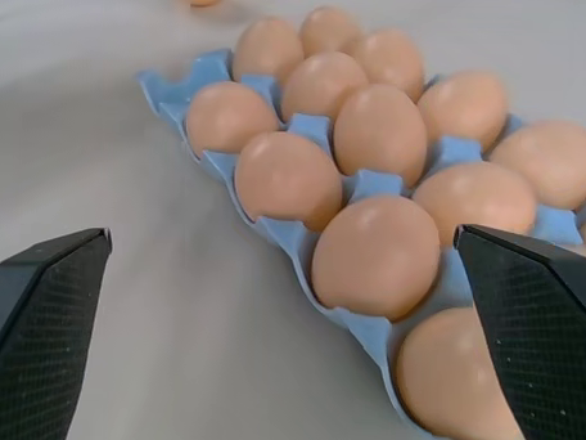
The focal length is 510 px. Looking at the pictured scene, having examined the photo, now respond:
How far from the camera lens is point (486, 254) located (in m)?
0.09

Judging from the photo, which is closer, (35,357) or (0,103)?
(35,357)

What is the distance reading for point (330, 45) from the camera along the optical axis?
290 millimetres

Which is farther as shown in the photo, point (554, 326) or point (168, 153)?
point (168, 153)

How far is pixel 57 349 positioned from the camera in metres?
0.07

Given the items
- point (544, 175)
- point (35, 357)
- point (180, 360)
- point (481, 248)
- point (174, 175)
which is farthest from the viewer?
point (174, 175)

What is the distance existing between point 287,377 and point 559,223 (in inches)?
4.58

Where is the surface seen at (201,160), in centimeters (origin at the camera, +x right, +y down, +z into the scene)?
(-4.2, -2.7, 22.5)

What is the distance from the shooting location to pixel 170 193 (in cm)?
24.4

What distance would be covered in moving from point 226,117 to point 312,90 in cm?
4.6

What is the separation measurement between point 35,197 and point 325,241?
146 mm

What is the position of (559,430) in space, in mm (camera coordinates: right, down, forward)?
(37, 29, 74)

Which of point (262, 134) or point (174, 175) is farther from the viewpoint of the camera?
point (174, 175)

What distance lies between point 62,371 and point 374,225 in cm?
11.8

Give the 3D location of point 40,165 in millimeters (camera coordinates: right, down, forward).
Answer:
(-130, -28, 251)

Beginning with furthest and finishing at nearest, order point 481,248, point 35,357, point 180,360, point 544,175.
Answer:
1. point 544,175
2. point 180,360
3. point 481,248
4. point 35,357

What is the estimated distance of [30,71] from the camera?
0.32m

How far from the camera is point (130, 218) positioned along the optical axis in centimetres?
23.0

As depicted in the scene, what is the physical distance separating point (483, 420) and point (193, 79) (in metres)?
0.22

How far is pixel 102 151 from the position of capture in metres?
0.26

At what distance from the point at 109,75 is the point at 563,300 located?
1.016 feet

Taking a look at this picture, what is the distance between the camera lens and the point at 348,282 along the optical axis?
0.17 meters

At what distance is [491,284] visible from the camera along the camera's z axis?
0.303 ft
